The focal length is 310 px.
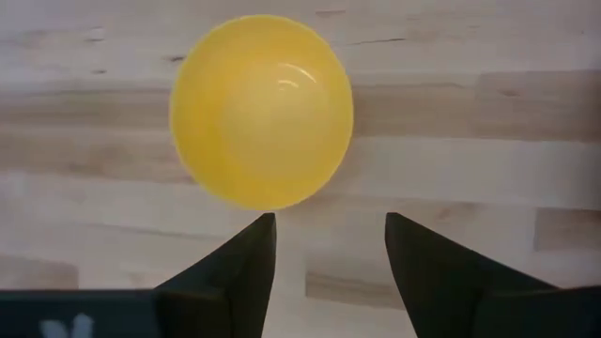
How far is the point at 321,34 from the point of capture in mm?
222

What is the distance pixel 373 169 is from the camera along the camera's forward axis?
0.227m

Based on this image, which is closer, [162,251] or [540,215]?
[540,215]

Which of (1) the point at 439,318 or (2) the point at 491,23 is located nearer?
(1) the point at 439,318

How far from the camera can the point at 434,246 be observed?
77mm

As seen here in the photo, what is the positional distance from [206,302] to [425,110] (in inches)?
8.01

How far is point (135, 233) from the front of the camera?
0.287 metres

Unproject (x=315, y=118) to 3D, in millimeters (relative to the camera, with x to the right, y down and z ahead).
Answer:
(10, -37, 217)

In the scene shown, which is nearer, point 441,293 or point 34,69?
point 441,293

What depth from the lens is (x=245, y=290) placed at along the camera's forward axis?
0.069 meters

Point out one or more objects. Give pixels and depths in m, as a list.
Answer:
- yellow mini bowl (261,111): 0.223 m

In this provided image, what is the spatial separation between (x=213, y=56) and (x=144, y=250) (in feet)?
0.647

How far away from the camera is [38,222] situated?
1.036ft

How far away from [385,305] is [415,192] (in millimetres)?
93

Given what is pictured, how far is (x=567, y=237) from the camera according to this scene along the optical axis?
0.661ft

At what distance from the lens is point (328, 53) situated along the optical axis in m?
0.177

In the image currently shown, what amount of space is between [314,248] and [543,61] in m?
0.203

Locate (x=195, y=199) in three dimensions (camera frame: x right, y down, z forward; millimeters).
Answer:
(-92, 25, 266)
